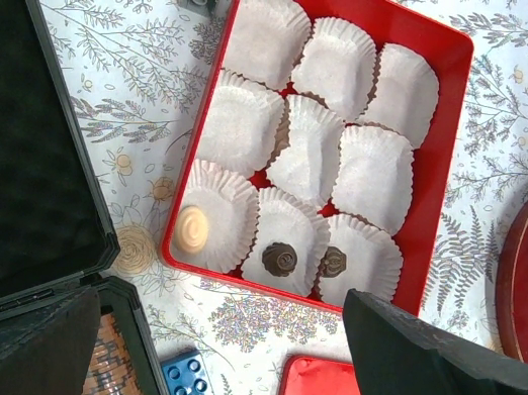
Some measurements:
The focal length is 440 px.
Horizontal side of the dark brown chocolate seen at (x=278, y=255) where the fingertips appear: left
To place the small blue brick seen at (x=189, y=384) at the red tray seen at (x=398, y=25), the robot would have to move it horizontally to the right in the image.
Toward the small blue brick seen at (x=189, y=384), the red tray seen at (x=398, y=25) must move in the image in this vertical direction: down.
